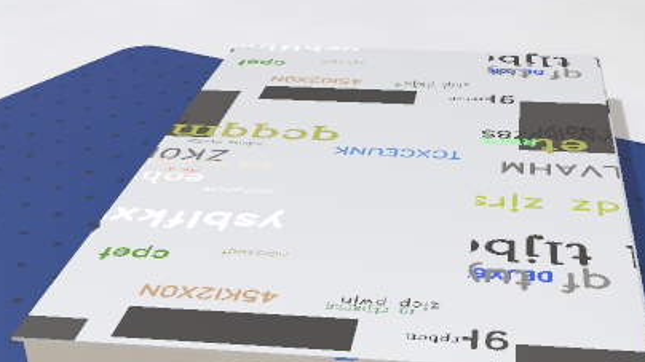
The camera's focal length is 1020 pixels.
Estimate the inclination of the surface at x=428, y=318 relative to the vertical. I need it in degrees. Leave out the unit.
90
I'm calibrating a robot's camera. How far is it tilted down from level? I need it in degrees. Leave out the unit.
25
